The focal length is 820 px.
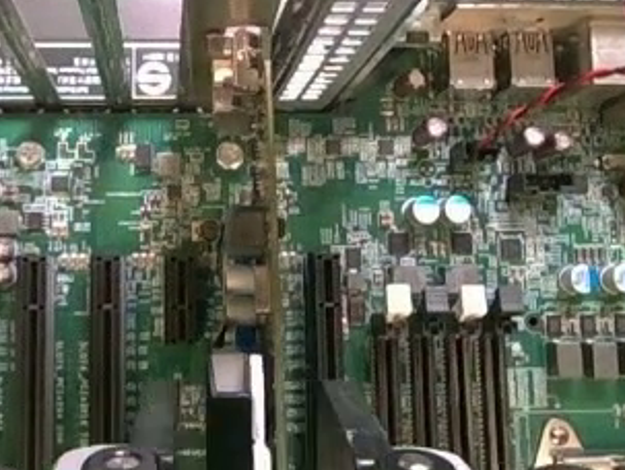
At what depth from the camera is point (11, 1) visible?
0.149 metres

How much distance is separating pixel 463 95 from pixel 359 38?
7.6 centimetres

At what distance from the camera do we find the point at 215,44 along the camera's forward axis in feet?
0.571

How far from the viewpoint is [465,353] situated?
0.240m

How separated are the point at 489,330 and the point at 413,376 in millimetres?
25

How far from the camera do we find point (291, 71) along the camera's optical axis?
7.87 inches

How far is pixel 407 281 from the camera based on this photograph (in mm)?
239

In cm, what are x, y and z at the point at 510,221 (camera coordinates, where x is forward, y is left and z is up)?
(25.2, -5.8, 0.4)

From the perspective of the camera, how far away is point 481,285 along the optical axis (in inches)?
9.75

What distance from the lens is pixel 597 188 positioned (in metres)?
0.258

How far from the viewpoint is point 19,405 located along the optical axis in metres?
0.219

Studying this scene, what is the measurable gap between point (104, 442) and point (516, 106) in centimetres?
15.6

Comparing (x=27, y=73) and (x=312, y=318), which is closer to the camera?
(x=27, y=73)

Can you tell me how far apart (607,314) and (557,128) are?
56mm

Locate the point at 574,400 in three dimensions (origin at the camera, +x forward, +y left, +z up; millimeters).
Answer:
(249, -74, -47)

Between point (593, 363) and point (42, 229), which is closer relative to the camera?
point (42, 229)
